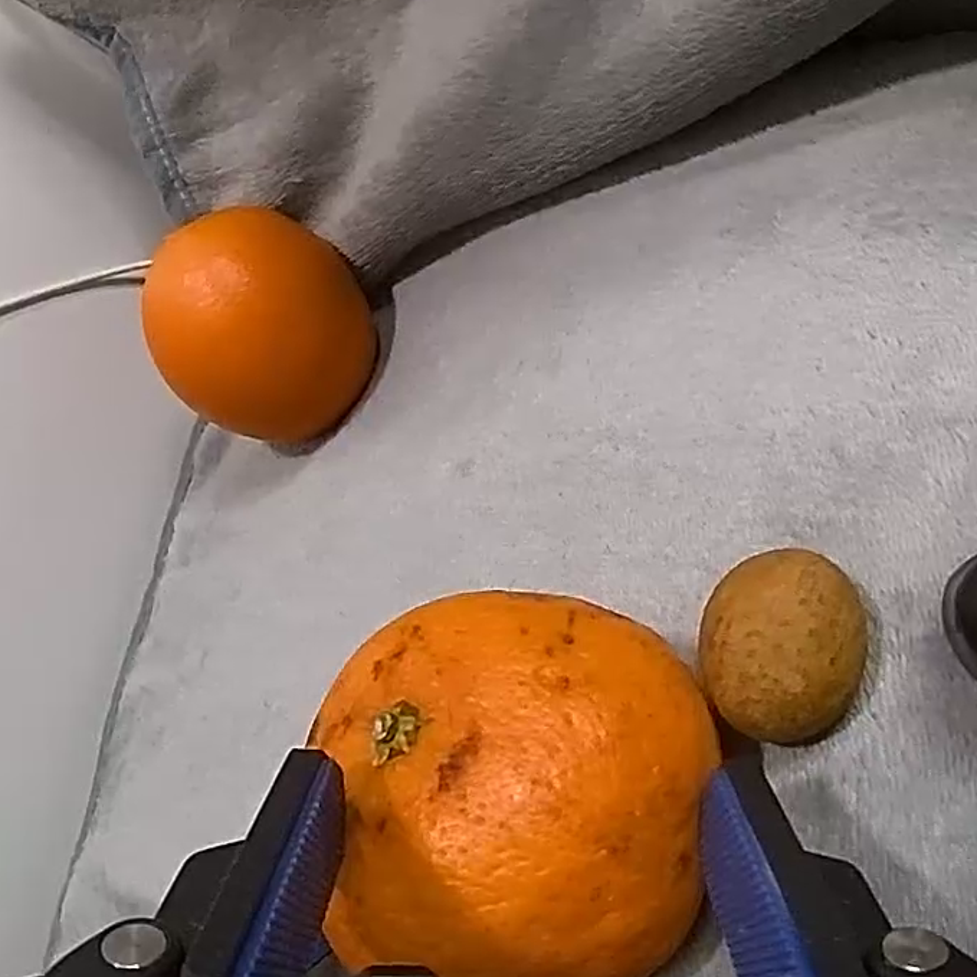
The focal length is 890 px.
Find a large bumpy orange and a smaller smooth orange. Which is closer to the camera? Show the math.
Large bumpy orange: pixel (521, 805), depth ≈ 11.5 cm
Smaller smooth orange: pixel (258, 323), depth ≈ 23.2 cm
Compare the depths: 11.5 < 23.2
Closer to the camera: large bumpy orange
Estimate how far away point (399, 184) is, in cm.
23.3
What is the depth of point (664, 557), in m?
0.166
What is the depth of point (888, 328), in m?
0.146
